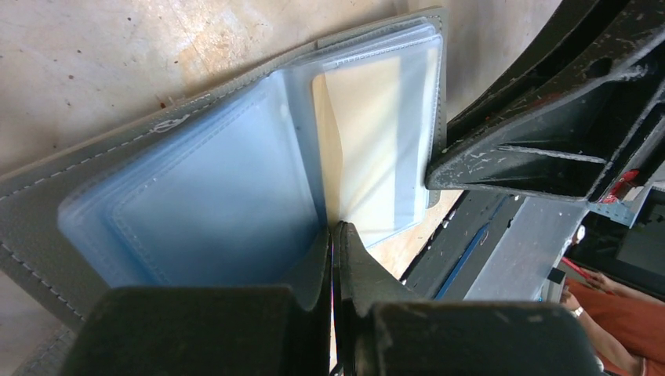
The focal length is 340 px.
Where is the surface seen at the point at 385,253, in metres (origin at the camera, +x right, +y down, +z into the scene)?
(0.028, 0.039, 0.202)

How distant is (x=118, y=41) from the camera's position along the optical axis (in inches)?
3.12

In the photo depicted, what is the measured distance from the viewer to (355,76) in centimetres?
11.6

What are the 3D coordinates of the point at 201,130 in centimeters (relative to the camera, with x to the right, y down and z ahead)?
(-3.7, -1.6, 9.2)

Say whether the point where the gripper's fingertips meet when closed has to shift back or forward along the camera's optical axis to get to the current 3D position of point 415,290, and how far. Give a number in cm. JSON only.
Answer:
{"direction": "forward", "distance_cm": 9.9}

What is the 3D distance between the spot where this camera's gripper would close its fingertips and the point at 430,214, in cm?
10.1

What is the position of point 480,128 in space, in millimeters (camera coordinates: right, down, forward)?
(65, -27, 153)

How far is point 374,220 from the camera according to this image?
0.512 feet

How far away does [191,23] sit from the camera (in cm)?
8.9

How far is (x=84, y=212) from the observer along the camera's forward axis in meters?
0.08

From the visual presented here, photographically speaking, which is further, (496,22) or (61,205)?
(496,22)

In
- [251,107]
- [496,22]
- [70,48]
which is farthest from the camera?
[496,22]

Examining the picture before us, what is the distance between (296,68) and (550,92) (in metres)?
0.11

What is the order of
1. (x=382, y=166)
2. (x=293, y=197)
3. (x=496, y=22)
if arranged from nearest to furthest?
1. (x=293, y=197)
2. (x=382, y=166)
3. (x=496, y=22)

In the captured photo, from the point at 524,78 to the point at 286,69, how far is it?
0.366ft

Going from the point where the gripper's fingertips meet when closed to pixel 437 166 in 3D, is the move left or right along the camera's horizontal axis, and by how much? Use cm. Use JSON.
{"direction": "right", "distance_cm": 4.6}

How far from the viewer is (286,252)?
0.405 feet

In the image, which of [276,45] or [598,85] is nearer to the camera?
[276,45]

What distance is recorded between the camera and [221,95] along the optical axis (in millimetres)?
99

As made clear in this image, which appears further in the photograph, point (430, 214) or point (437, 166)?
point (430, 214)

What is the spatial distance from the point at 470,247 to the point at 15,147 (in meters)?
0.29

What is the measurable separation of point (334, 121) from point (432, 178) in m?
0.07

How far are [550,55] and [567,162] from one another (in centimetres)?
5.3

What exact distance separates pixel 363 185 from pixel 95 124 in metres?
0.09

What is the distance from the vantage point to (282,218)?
0.389 feet

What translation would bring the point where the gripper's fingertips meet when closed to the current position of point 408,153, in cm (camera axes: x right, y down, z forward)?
(3.1, -3.5, 0.0)

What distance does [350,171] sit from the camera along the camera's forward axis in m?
0.13
